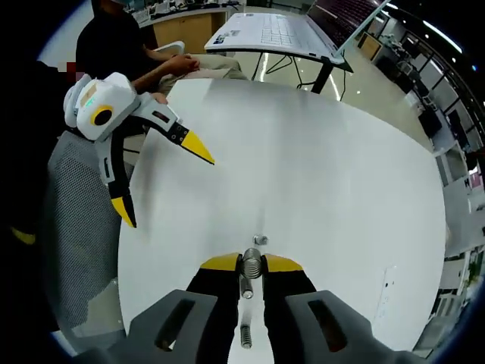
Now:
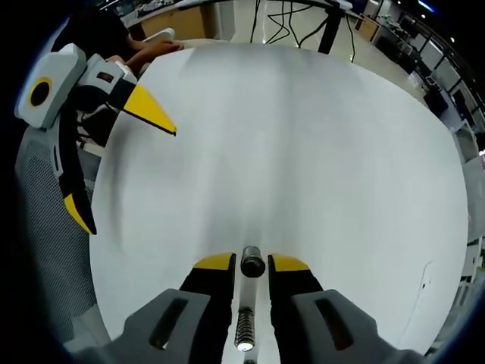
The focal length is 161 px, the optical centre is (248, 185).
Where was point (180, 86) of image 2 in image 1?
[202, 117]
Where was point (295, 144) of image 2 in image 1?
[284, 175]
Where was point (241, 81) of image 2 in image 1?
[250, 120]
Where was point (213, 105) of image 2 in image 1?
[228, 139]
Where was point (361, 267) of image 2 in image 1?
[325, 263]
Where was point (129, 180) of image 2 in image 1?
[161, 188]
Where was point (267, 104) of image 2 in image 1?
[267, 143]
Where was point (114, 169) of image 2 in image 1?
[145, 177]
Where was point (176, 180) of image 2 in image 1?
[201, 193]
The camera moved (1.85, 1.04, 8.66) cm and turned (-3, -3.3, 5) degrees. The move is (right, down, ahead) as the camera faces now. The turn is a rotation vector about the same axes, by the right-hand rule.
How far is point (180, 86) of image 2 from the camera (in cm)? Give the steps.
In image 1: (202, 117)
Lens distortion: too large to triangulate
Estimated depth ~ 20.0 cm
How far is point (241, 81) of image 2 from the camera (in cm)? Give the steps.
In image 1: (250, 120)
Lens distortion: too large to triangulate
Estimated depth ~ 19.8 cm
